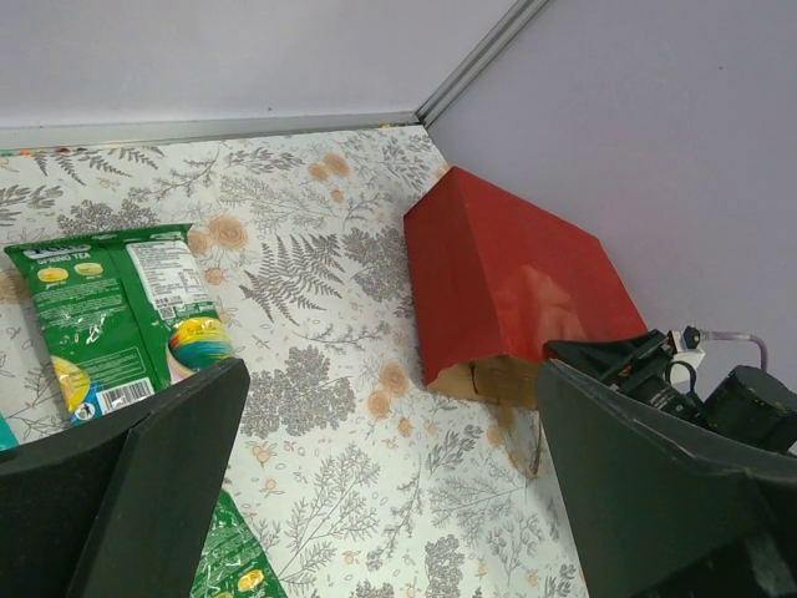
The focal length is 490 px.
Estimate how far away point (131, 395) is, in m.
0.35
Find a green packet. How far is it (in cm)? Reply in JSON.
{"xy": [128, 318], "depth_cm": 37.3}
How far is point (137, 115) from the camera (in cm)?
49.1
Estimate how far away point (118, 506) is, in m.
0.08
